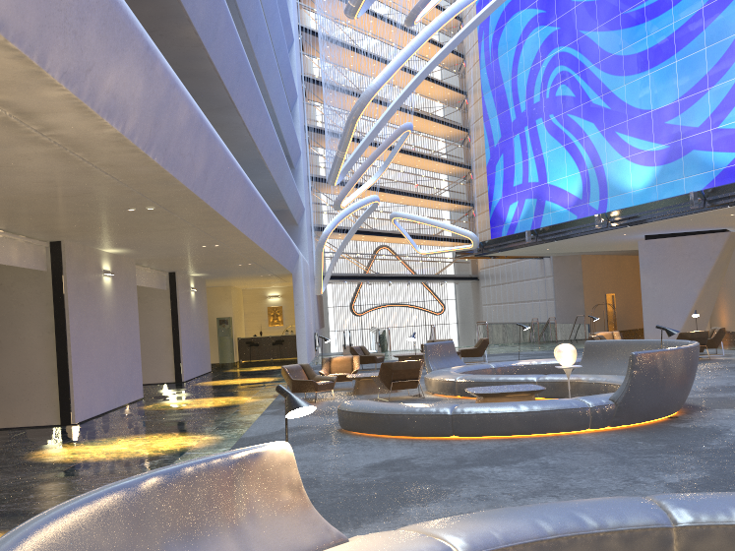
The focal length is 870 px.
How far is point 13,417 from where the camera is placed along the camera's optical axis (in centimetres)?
1587

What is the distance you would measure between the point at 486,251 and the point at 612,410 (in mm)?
28205

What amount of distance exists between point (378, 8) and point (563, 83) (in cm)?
1988

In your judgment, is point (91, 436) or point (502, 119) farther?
point (502, 119)

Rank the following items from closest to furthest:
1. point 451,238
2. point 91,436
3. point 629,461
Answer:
point 629,461, point 91,436, point 451,238

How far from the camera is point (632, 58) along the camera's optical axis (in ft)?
103

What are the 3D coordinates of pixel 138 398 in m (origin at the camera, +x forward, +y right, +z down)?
(20.76, -5.54, 2.98)

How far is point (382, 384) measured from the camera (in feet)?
56.1

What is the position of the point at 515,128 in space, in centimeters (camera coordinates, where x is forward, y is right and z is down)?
(3961, 658, -656)

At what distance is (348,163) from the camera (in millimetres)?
29445

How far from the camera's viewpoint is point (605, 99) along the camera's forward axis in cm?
3302

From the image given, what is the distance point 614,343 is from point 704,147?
601 inches

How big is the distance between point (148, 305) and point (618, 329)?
30.8 m

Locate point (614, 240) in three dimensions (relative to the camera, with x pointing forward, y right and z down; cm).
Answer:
(3628, 1009, -141)

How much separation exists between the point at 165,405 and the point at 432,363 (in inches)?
233

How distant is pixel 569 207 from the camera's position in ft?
117

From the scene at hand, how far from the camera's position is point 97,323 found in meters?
17.8

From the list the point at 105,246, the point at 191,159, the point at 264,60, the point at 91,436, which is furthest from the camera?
the point at 264,60

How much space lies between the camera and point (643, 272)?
34.1 metres

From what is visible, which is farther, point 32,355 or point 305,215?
point 305,215

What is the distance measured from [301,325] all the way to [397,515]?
82.8 feet

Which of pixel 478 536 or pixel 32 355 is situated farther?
pixel 32 355

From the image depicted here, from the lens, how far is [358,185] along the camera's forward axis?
161 ft
